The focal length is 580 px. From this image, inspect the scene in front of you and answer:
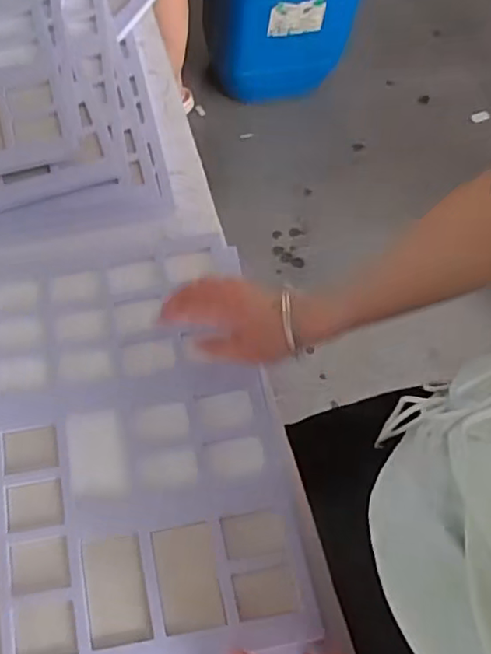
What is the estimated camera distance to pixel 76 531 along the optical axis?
0.511 metres

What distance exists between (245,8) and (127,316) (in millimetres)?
1191

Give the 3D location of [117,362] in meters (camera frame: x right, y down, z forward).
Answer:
(-0.136, 0.038, 0.598)

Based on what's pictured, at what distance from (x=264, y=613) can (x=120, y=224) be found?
44.2 centimetres

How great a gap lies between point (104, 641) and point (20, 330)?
0.319 meters

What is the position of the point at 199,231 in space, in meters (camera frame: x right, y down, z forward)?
(-0.057, -0.110, 0.686)

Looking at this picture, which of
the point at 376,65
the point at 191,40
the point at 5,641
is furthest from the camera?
the point at 376,65

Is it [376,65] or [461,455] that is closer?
[461,455]

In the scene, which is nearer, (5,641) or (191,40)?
(5,641)

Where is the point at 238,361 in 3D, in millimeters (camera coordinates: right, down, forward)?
(-9, 32, 532)

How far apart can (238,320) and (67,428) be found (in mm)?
204

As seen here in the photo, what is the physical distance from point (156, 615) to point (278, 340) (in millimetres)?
266

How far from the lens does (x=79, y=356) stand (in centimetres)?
59.7

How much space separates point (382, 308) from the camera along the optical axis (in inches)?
19.63

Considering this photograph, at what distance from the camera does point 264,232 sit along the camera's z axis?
5.219 feet

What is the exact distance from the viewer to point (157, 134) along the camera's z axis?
0.752 metres

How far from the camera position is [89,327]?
61.4cm

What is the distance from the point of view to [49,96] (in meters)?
0.665

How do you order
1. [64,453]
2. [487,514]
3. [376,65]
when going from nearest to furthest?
[487,514], [64,453], [376,65]

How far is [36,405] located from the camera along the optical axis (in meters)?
0.563

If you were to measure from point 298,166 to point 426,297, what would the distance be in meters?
1.304

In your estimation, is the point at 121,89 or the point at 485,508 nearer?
the point at 485,508

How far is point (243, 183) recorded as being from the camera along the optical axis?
5.432ft
